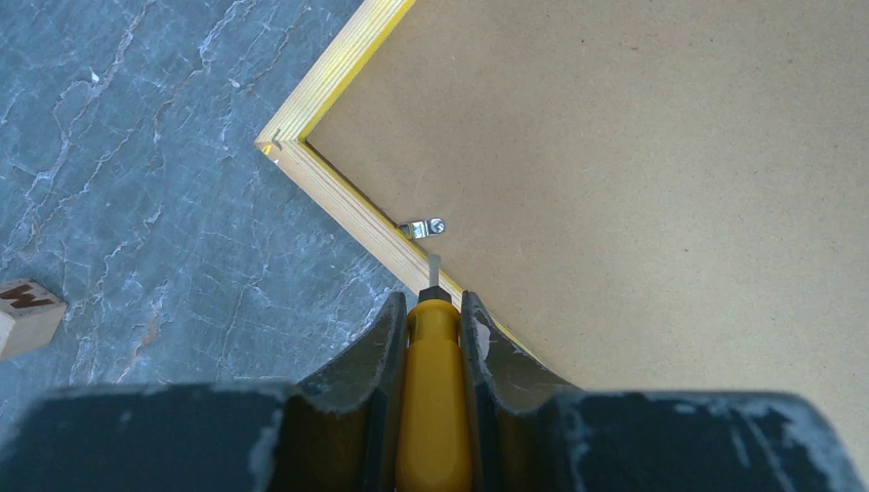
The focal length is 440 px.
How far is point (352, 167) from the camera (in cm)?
21.7
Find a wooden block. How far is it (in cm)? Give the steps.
Pixel: (31, 306)
Endpoints: (33, 281), (33, 349)
Size in the image = 349 - 281 = 68 px
True size ~ 3.8 cm
Depth = focal length * true size / size in the image = 440 * 3.8 / 68 = 24.6 cm
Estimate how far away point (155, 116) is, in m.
0.23
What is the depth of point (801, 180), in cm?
19.1
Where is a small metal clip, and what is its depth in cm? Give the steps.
Pixel: (417, 230)
Endpoints: (401, 232), (445, 225)
Size in the image = sqrt((445 - 401)**2 + (232 - 225)**2) = 45 px
True size ~ 2.2 cm
Depth = focal length * true size / size in the image = 440 * 2.2 / 45 = 21.5 cm
